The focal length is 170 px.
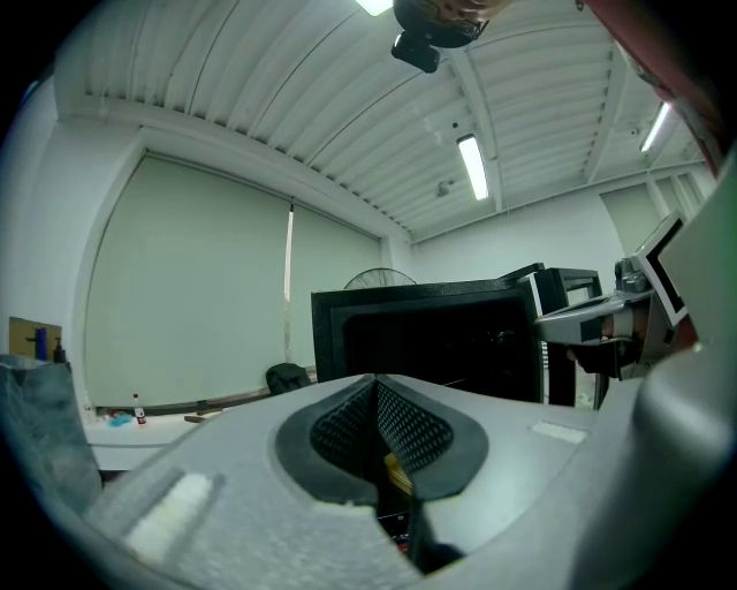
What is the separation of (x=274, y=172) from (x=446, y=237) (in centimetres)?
310.2

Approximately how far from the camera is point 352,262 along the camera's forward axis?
99.05 inches

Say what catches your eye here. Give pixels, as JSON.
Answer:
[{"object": "container", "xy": [399, 471]}]

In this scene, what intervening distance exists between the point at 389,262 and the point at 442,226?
4.554 feet

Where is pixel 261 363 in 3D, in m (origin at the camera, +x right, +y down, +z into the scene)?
(-1.000, 0.671, 1.386)

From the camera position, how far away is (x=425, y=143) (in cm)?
158.3

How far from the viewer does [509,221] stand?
2.50m

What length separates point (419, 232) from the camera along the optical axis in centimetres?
350.8

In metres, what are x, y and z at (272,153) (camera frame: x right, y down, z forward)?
(-1.034, -1.455, 1.403)

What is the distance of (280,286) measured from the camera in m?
1.65

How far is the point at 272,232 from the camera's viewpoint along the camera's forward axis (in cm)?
164.1

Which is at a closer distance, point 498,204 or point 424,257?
point 498,204

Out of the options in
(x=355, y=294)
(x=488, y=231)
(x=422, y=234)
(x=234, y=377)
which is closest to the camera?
(x=355, y=294)

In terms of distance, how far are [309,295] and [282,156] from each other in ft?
5.27

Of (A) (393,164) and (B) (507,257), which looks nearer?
(A) (393,164)

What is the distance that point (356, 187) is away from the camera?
7.406 ft

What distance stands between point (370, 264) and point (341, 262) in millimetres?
626

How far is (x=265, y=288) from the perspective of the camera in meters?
1.52
